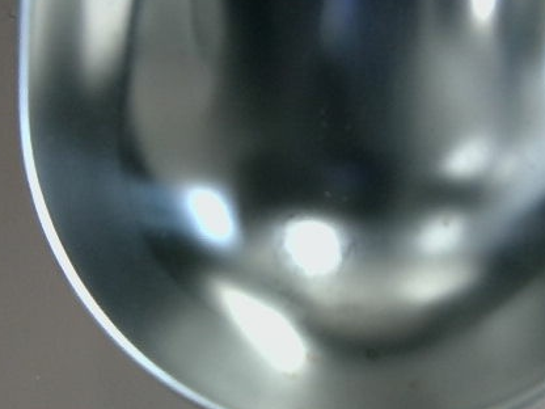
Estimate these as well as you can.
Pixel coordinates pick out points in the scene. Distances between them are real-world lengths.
[INFO] point (214, 313)–point (97, 79) distance: 7 centimeters
[INFO] point (3, 345) camera distance: 35 centimeters
[INFO] distance camera to point (205, 358): 13 centimeters
[INFO] Distance (point (155, 341), point (3, 345)): 26 centimeters
[INFO] depth of point (193, 333): 14 centimeters
[INFO] point (214, 371) distance to camera: 13 centimeters
